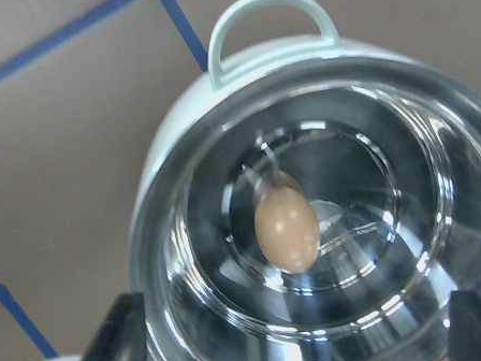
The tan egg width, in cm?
4.2 centimetres
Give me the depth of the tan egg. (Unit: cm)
32.6 centimetres.
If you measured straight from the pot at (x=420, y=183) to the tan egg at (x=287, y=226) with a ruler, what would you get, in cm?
I get 10.6 centimetres.
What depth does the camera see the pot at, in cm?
35.8 centimetres.
